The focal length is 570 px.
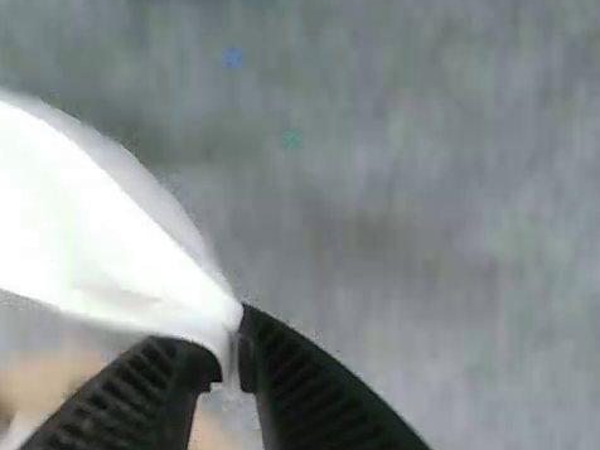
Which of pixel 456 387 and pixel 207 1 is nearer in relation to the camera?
pixel 207 1

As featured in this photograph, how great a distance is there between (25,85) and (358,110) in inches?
4.25

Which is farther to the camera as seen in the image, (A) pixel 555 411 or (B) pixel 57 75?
(A) pixel 555 411

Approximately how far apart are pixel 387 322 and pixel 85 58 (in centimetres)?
13.3

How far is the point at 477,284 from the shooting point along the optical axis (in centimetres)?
20.4

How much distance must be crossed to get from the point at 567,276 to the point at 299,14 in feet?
0.42

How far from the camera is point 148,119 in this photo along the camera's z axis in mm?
185

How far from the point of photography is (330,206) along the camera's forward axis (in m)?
0.20

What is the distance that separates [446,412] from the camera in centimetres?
20.7

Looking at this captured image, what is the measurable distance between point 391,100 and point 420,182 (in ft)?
0.10

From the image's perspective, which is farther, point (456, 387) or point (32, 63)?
point (456, 387)

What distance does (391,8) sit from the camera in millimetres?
191

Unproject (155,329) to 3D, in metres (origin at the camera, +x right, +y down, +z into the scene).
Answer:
(-0.030, 0.022, 0.117)

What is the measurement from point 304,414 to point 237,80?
123 mm

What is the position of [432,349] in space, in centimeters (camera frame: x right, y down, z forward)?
(4.7, 4.4, 20.5)

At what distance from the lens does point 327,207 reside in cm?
19.5

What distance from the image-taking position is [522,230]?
205mm

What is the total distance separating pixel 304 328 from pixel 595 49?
0.14 metres

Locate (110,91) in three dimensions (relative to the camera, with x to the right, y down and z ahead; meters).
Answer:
(-0.061, -0.043, 0.182)

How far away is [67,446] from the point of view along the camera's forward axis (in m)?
0.09

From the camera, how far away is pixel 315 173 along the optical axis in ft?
0.63
